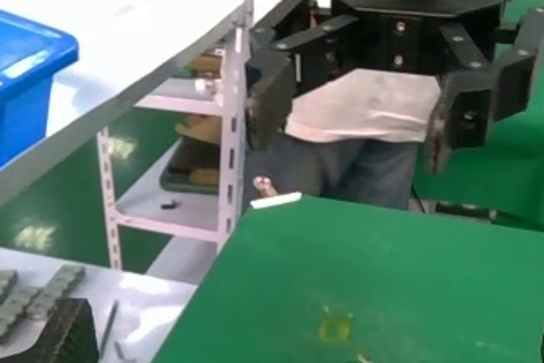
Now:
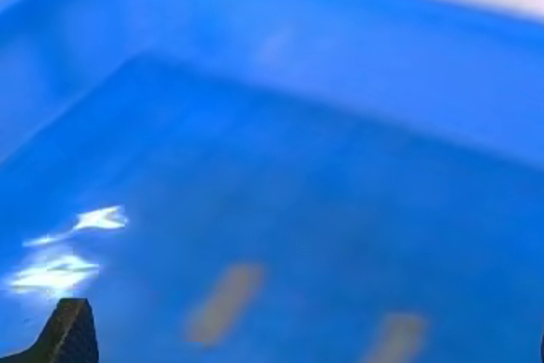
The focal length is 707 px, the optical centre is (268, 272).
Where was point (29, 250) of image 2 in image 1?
out of view
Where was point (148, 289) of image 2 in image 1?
out of view
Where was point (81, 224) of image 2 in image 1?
out of view
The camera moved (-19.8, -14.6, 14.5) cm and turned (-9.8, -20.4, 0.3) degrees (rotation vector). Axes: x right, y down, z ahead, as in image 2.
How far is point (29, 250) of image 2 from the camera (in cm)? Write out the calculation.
Match in image 1: out of view, so can't triangulate
Estimated depth ~ 33.2 cm
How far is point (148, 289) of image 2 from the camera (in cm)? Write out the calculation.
Match in image 1: out of view, so can't triangulate
Estimated depth ~ 31.1 cm
